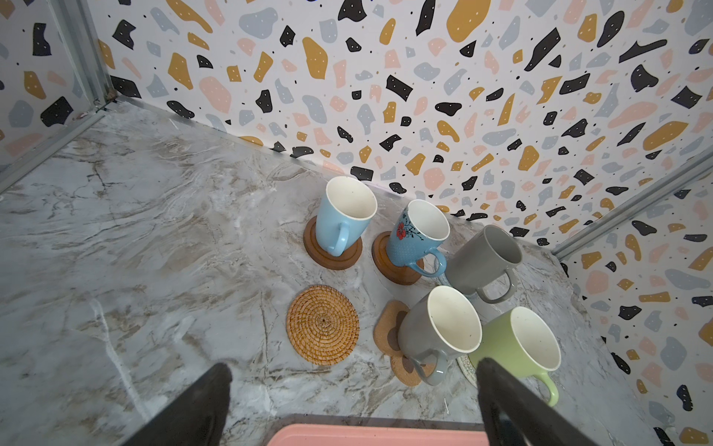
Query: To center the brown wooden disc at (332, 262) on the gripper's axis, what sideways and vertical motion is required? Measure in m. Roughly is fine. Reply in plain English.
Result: To center the brown wooden disc at (332, 262) on the tool axis, the gripper moves 0.03 m to the left and 0.14 m down.
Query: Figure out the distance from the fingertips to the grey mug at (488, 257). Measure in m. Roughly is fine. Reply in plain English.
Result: Roughly 0.40 m.
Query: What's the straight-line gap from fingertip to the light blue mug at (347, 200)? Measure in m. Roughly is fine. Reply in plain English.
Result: It's 0.32 m.
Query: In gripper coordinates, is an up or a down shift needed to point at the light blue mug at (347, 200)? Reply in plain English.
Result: In the tool frame, pointing straight at the light blue mug at (347, 200) requires the gripper to move down.
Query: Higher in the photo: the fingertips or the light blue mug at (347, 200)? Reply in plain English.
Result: In the photo, the light blue mug at (347, 200) appears higher than the fingertips.
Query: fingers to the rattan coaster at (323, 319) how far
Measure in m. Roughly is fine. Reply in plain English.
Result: Roughly 0.28 m.
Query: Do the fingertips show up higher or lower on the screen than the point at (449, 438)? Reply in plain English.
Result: In the image, the fingertips appear higher than the point at (449, 438).
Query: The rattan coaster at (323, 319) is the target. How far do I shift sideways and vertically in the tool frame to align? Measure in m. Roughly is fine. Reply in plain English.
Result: To line the gripper up with the rattan coaster at (323, 319) in its own frame, it should move 0.04 m to the left and 0.18 m down.
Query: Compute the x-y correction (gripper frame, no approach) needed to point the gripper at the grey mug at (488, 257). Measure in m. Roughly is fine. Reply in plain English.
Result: To line the gripper up with the grey mug at (488, 257) in its own frame, it should move 0.23 m to the right and 0.14 m down.
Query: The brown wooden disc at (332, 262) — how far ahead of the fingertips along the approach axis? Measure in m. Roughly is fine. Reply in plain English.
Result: 0.29 m or so.
